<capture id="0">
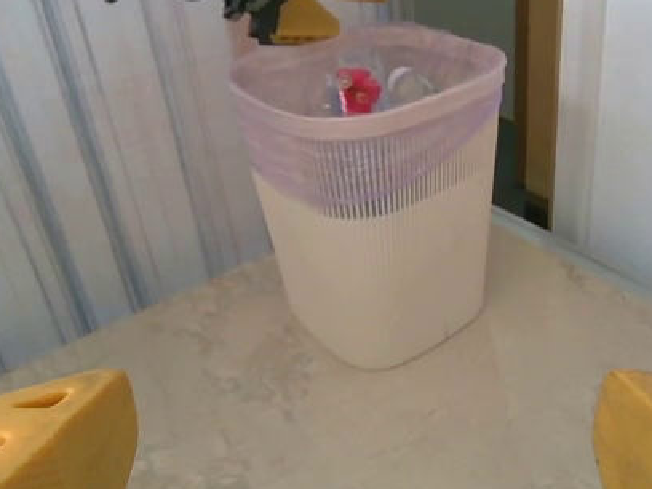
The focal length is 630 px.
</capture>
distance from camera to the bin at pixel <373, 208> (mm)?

about 565 millimeters

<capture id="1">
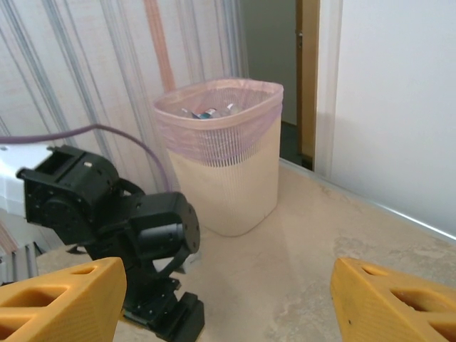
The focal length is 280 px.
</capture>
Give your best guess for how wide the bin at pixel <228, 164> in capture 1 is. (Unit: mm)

about 245 millimeters

